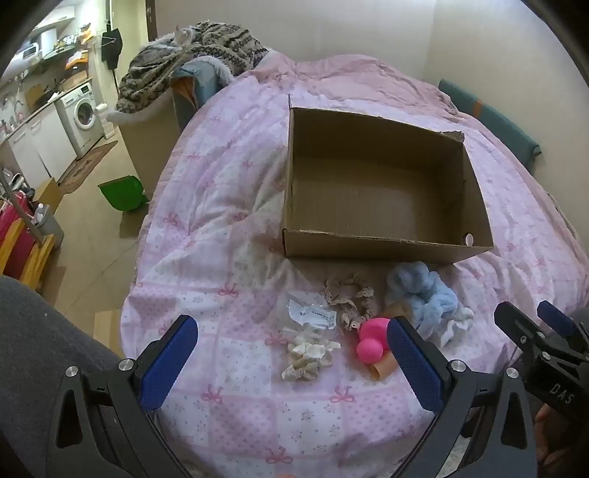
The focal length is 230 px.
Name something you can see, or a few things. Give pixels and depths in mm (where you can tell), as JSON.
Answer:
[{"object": "grey sleeve", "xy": [37, 349]}, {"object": "green bin", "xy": [123, 192], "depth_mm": 878}, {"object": "clear plastic packet", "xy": [313, 316]}, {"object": "cream scrunchie", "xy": [308, 358], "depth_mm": 184}, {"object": "empty cardboard box", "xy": [382, 191], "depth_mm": 346}, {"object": "beige lace scrunchie", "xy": [349, 297]}]

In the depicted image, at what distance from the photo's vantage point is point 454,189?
0.994 feet

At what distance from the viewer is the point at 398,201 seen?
341 mm

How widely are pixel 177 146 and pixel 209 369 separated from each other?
16.44 inches

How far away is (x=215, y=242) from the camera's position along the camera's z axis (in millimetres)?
295

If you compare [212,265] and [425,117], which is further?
[425,117]

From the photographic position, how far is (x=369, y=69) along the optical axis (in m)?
1.083

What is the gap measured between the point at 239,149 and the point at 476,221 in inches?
17.86

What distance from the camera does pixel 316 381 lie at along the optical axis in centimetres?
20.0

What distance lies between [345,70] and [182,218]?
1.447m

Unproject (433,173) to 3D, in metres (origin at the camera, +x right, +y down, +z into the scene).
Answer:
(0.270, -0.146, 0.355)

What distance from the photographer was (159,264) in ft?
0.892

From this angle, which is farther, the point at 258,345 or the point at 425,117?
the point at 425,117

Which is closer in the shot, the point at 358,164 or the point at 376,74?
the point at 358,164

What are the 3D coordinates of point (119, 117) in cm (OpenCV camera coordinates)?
(-64.1, -49.5, 54.5)

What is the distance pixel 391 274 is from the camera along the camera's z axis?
25.6cm

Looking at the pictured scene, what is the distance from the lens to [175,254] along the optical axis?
0.284 m

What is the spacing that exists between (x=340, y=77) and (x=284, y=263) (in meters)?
1.365
